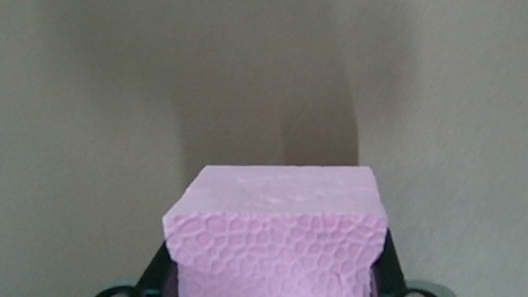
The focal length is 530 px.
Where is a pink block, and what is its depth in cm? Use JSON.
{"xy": [274, 245], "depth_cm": 13.0}
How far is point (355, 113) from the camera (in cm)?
20.9
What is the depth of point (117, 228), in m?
0.219
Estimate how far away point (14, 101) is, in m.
0.217
